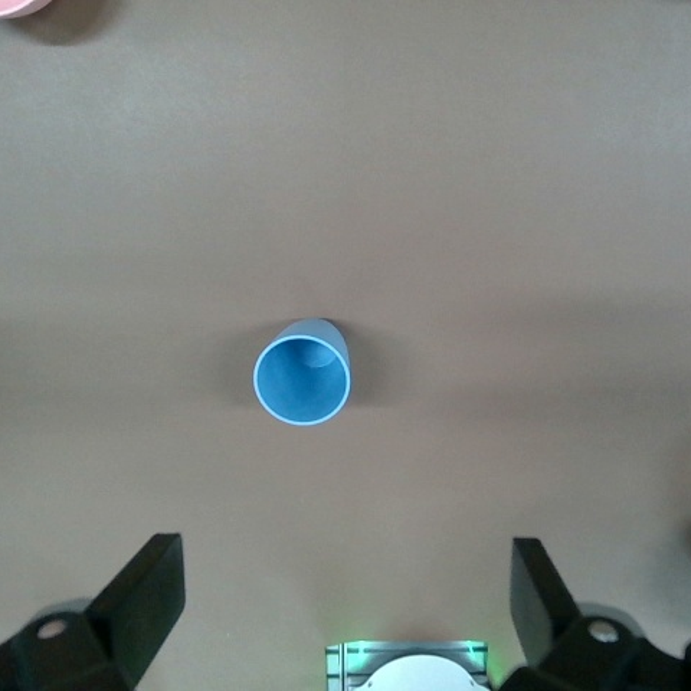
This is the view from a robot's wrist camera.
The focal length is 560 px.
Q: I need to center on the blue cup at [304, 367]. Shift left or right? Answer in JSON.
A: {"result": "left"}
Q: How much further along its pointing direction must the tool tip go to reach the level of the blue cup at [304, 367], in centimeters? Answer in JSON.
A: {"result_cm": 38.7}
